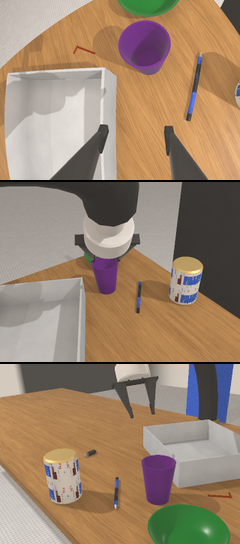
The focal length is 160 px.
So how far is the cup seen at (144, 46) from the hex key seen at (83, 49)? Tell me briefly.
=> About 0.136 m, straight-line.
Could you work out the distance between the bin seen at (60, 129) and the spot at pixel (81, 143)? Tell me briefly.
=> Somewhere around 0.058 m.
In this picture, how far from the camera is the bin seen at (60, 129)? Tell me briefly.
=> 0.332 m.
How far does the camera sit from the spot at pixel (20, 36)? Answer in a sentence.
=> I'd estimate 1.342 m.
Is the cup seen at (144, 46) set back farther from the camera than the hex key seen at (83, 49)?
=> nope
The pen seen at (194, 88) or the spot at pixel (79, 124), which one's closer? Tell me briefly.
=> Looks like the pen seen at (194, 88).
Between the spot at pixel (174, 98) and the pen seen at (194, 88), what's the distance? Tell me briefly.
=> Straight line: 0.042 m.
